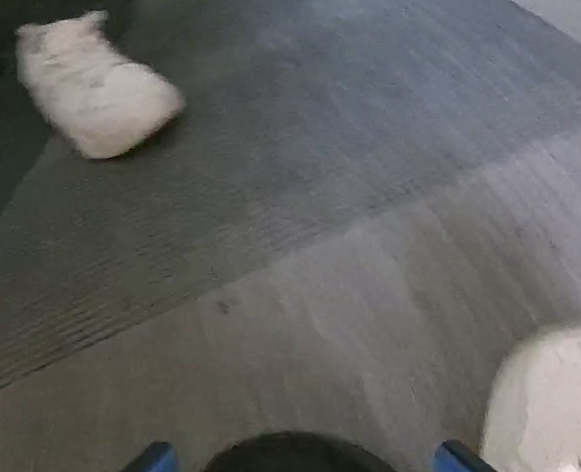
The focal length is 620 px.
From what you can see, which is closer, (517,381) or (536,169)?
(517,381)

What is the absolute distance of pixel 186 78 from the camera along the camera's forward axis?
0.68 m

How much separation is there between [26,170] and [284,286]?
420 millimetres

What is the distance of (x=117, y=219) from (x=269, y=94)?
18.2 centimetres

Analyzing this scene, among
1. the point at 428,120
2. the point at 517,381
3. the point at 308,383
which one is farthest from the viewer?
the point at 428,120

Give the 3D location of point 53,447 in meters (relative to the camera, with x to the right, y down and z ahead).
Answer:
(-0.158, 0.135, 0.375)

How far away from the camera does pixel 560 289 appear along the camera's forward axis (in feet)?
1.07

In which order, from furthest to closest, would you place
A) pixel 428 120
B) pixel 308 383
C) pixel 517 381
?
pixel 428 120
pixel 308 383
pixel 517 381

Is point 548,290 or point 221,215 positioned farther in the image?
point 221,215

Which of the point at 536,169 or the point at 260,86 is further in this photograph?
the point at 260,86

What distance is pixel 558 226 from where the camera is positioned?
0.36m

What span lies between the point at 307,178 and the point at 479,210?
0.456 feet

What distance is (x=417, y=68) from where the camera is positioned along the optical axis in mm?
533

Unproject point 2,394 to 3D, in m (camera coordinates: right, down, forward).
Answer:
(-0.221, 0.115, 0.430)

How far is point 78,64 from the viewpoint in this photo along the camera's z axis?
0.61 m

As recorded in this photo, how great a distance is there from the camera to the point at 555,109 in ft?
1.43

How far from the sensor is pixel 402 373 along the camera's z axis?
1.070 feet

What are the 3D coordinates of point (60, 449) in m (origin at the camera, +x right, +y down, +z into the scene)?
(-0.152, 0.135, 0.373)

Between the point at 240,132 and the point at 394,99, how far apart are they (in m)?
0.14

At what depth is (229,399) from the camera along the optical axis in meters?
0.35

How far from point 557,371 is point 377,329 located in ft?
0.43

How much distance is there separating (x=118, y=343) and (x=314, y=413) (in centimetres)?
16.3

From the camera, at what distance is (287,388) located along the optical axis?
1.135 feet
